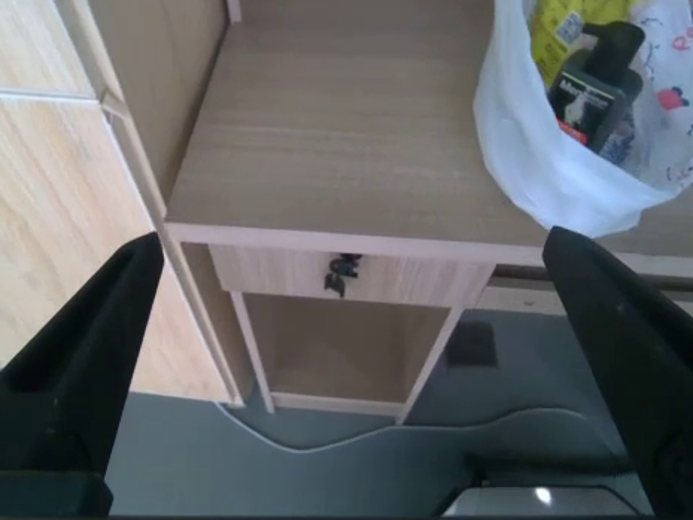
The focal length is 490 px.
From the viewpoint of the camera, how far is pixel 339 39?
1.974 feet

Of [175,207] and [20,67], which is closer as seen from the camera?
[20,67]

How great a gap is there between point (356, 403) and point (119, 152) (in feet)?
2.228

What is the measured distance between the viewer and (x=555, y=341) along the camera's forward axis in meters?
1.163

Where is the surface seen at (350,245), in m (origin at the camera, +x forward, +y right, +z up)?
(0.442, 0.003, 0.012)

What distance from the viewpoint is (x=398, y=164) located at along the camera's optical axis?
48.5 cm

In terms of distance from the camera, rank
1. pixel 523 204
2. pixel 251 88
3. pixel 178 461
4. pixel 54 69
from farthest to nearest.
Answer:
pixel 178 461, pixel 251 88, pixel 523 204, pixel 54 69

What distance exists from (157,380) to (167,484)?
0.768ft

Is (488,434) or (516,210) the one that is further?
(488,434)

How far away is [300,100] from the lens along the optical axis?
53.3cm

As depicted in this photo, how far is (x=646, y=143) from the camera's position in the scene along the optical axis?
477 mm

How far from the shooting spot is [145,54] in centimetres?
41.1

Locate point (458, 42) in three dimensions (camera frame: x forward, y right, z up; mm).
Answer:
(609, 131, 258)

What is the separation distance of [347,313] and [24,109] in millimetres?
743

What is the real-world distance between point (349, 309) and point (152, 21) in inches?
28.11

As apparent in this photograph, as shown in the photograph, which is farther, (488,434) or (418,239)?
(488,434)

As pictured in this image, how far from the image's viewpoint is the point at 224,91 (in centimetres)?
53.6

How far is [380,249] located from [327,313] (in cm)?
59.7

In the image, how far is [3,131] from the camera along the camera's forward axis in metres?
0.392

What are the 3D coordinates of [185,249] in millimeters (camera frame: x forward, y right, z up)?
(540, -179, 11)

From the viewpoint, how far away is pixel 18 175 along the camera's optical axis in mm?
435

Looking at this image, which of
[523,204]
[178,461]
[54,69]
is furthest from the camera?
[178,461]

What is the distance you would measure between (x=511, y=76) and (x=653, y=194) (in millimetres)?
138
